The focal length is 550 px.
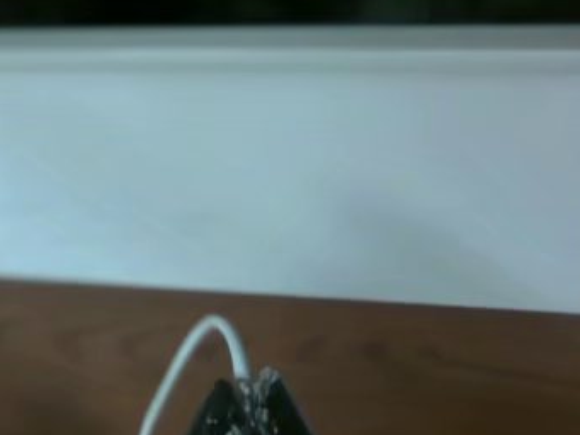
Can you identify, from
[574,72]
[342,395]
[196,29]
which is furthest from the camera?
[342,395]

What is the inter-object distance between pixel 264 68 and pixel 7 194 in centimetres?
40.0

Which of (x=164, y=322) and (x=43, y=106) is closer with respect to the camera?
(x=43, y=106)

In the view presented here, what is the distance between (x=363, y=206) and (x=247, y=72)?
0.218 m

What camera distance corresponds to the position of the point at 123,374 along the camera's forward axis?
2.311 feet

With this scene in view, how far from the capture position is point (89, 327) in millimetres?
763

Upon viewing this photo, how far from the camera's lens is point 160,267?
0.785m

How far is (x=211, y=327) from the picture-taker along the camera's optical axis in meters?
0.763

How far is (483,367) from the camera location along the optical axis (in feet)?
2.352

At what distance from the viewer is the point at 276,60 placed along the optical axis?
0.563m

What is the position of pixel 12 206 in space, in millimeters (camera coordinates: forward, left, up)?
(726, 383, 15)

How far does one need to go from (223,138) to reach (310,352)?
0.306 metres

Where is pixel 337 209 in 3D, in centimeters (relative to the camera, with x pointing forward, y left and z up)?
(68.8, -5.6, 0.9)

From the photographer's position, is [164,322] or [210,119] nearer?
[210,119]

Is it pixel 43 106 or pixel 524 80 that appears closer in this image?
pixel 524 80

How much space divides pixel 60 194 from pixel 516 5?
0.580 meters

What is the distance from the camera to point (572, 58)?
545 millimetres

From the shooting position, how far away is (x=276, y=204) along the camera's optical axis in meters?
0.691

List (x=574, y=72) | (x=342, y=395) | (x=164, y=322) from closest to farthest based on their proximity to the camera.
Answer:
1. (x=574, y=72)
2. (x=342, y=395)
3. (x=164, y=322)

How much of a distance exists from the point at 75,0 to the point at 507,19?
0.485m

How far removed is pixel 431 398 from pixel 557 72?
390mm

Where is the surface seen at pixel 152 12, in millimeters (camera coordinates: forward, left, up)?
(635, 162, 239)

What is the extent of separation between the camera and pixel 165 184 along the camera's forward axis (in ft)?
2.233
